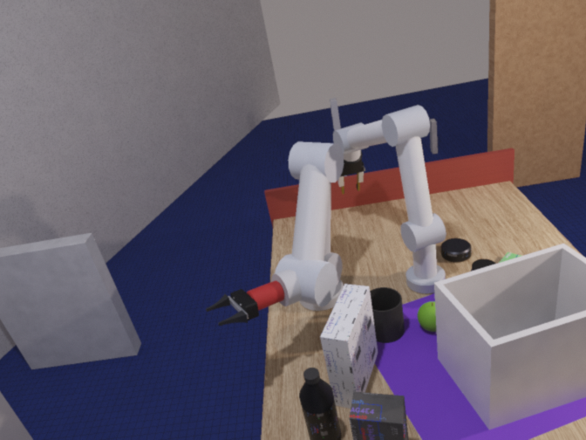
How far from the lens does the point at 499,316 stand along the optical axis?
1.08 metres

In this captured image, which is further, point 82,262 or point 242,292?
point 82,262

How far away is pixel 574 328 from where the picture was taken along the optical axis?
0.86 meters

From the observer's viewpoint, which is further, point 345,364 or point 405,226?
point 405,226

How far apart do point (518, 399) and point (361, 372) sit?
0.992ft

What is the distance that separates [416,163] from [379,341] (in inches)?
17.63

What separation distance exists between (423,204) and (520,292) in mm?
302

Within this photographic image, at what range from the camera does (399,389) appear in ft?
3.46

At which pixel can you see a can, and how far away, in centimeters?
(456, 250), 140.0 centimeters

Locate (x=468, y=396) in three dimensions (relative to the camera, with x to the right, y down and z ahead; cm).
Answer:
(36.1, 36.3, 99.3)

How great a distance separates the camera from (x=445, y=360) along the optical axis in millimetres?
1067

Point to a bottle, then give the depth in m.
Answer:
(319, 408), 0.899 m

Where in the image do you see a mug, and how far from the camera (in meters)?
(387, 319), 1.144 meters

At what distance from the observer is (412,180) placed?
1.20 metres

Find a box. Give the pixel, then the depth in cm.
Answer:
(350, 344), 94.5 cm

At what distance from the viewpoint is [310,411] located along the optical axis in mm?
907

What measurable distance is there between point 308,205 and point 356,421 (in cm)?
50.3

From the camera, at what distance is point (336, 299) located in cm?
132.1

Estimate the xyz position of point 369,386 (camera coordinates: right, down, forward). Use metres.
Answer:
(0.171, 0.373, 1.077)

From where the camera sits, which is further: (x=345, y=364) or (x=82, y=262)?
(x=82, y=262)

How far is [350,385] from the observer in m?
0.99
